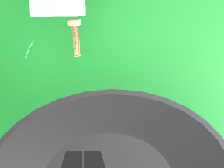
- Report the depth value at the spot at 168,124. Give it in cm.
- About 18.7 cm
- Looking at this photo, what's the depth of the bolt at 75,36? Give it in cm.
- About 17.7 cm
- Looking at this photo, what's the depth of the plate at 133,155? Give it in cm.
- About 20.4 cm
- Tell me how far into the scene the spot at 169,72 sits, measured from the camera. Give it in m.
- About 0.193 m
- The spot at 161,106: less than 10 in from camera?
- Yes
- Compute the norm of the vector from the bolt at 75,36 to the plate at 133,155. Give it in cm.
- About 8.5 cm
